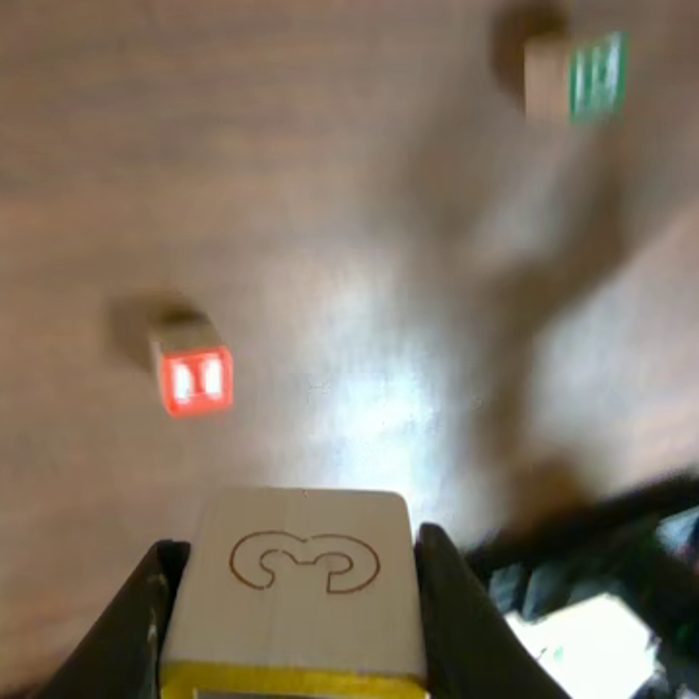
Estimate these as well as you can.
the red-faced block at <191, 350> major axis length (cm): 5
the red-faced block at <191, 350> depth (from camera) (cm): 28
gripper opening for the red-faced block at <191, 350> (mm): 33
